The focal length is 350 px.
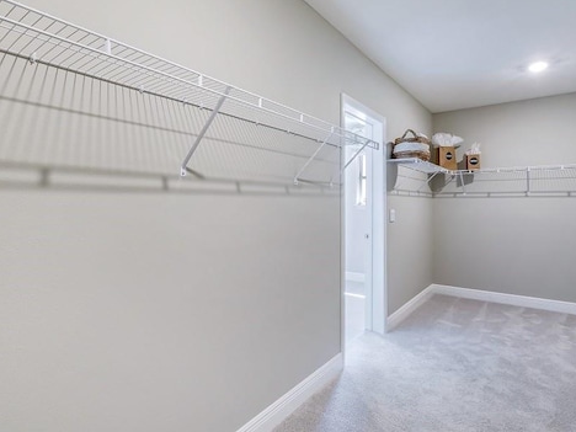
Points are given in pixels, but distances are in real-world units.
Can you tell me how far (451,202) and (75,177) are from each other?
14.4 ft

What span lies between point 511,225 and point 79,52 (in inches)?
179

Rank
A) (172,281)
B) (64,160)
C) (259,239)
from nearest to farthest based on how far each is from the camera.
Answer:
(64,160)
(172,281)
(259,239)

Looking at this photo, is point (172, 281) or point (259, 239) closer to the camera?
point (172, 281)

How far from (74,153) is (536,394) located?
2871mm

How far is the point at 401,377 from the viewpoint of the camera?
8.18ft

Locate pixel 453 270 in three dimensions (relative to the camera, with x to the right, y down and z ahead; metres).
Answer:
(2.13, 0.69, 4.53)

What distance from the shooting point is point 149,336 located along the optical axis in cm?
130

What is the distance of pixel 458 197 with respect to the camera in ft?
14.6

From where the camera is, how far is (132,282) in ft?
4.05

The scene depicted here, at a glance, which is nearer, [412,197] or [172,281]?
[172,281]

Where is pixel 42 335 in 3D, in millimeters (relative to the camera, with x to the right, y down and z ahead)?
(-712, 344, 1019)

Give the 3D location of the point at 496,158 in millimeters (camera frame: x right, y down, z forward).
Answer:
(2515, -705, 4208)

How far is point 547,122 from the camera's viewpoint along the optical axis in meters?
3.90

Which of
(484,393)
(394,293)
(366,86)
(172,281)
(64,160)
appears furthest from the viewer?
(394,293)

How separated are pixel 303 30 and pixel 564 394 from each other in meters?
2.81

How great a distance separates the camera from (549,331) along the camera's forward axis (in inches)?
132

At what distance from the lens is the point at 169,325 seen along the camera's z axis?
53.8 inches

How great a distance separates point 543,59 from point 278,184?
2650 millimetres

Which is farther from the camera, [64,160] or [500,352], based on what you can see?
[500,352]

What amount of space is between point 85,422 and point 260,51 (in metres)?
1.71

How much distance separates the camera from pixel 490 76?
3.29 metres

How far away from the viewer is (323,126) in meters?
2.21
